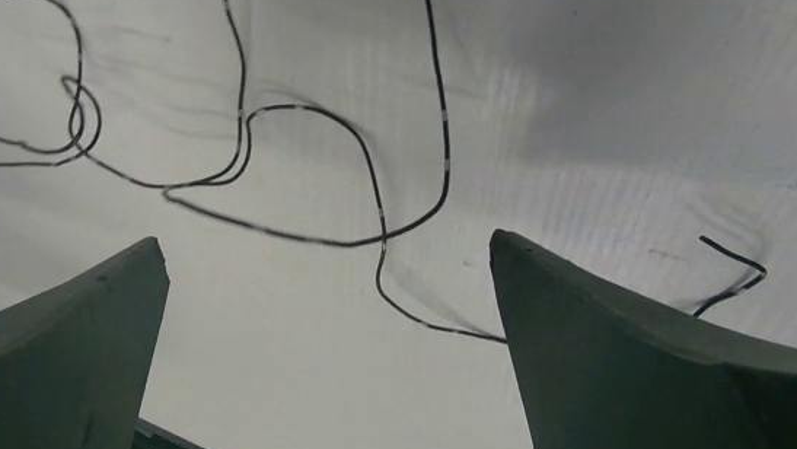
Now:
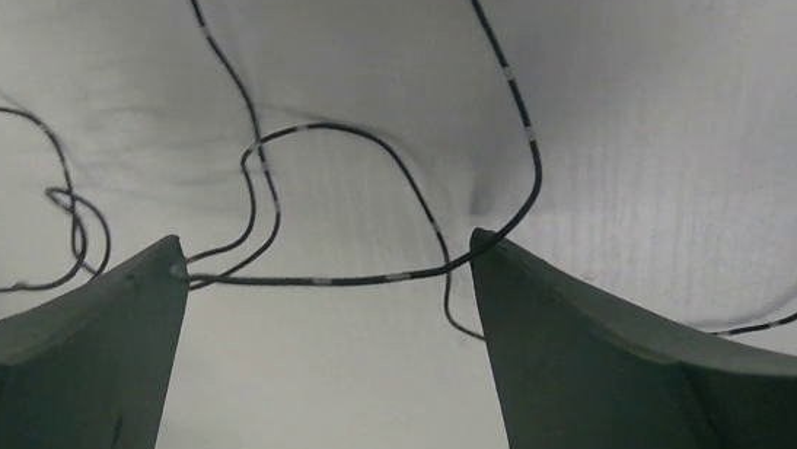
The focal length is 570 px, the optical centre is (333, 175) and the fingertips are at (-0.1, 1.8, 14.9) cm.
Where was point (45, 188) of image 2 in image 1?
[61, 74]
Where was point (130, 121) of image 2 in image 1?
[142, 44]
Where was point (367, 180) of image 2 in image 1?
[333, 156]
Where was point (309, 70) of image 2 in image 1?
[301, 59]
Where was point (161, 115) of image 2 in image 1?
[168, 49]
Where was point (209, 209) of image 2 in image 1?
[185, 133]
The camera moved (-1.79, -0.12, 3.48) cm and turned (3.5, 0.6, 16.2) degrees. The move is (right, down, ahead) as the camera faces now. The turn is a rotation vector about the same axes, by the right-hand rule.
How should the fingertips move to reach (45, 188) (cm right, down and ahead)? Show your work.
Same point in image 1: (61, 74)
Lens distortion: small
Without the rotation = (61, 74) rotated by (-3.5, -0.6, -16.2) degrees = (42, 189)
Disparity in x = 42 - 45 = -3 px, too small to triangulate
Depth by eye: about 19.0 cm
Right of the camera = (x - centre x) * depth / focal length = (45 - 333) * 19.0 / 570 = -9.6 cm
Down from the camera = (y - centre y) * depth / focal length = (188 - 175) * 19.0 / 570 = 0.4 cm
From the fingertips = (right, down, depth) - fingertips = (-9.6, 0.4, 19.0) - (-0.1, 1.8, 14.9) = (-9.5, -1.4, 4.1) cm
Is that point where the fingertips would close? no
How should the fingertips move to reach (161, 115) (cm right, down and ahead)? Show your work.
Same point in image 1: (168, 49)
Lens distortion: small
Without the rotation = (168, 49) rotated by (-3.5, -0.6, -16.2) degrees = (139, 136)
Disparity in x = 139 - 161 = -22 px
Pixels from centre = 139 - 333 = -194 px
Depth = (focal length * move right - pixels from centre * move ahead) / disparity = (570 * (-1.79) - (-194) * 3.48) / (-22) = (-1020.3 - (-675.12)) / (-22) = -345.18 / (-22) = 15.7 cm
Right of the camera = (x - centre x) * depth / focal length = (161 - 333) * 15.7 / 570 = -4.7 cm
Down from the camera = (y - centre y) * depth / focal length = (115 - 175) * 15.7 / 570 = -1.7 cm
From the fingertips = (right, down, depth) - fingertips = (-4.7, -1.7, 15.7) - (-0.1, 1.8, 14.9) = (-4.6, -3.5, 0.8) cm
Is that point where the fingertips would close? no
